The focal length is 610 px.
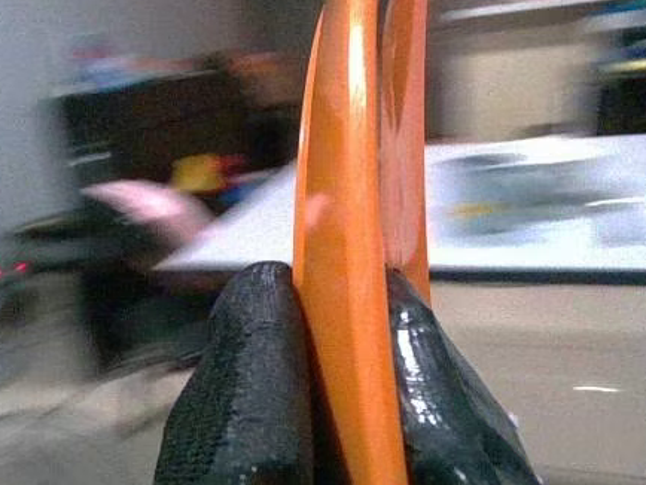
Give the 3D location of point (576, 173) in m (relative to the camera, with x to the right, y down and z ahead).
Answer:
(0.316, -0.087, 0.792)

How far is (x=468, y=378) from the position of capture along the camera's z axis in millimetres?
67

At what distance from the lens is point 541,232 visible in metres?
0.718

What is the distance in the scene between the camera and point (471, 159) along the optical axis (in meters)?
0.767

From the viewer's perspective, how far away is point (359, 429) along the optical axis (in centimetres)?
6.1

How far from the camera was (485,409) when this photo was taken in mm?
64

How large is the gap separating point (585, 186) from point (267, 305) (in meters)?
0.820

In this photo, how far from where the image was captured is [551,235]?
706mm

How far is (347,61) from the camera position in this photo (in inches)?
2.91

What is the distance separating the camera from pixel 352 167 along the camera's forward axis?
0.225 ft

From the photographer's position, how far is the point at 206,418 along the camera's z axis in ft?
0.198

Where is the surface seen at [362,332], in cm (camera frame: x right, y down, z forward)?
(0.4, 0.9, 6.3)

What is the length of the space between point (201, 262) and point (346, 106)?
2.399 ft

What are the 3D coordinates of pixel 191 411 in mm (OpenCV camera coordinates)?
(-14, 18, 63)

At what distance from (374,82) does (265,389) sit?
1.48 inches
